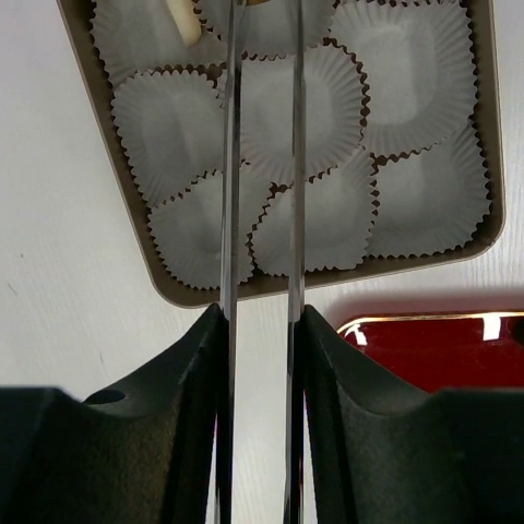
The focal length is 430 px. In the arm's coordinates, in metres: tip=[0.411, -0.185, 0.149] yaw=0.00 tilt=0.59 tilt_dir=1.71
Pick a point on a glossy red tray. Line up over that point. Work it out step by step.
Glossy red tray: pixel (457, 349)
Where the gripper would land: (280, 243)
Gap right in the picture ≈ 0.120 m
Gap up in the picture ≈ -0.078 m
Picture right, in the arm's axes = (cos(yaw), sin(yaw)) = (cos(0.00), sin(0.00)) = (1.000, 0.000)
Picture up, in the arm's axes = (-sin(yaw), cos(yaw)) = (0.000, 1.000)
Move = gap right × picture right + gap up × picture up = 0.120 × (1.000, 0.000) + (-0.078) × (0.000, 1.000) = (0.120, -0.078) m
New position = tip + move = (0.411, -0.185) + (0.120, -0.078) = (0.531, -0.263) m
Length of the move = √(0.120² + (-0.078)²) = 0.143 m
Lined up before the move (within 0.02 m)? 0.143 ≥ 0.02, so no
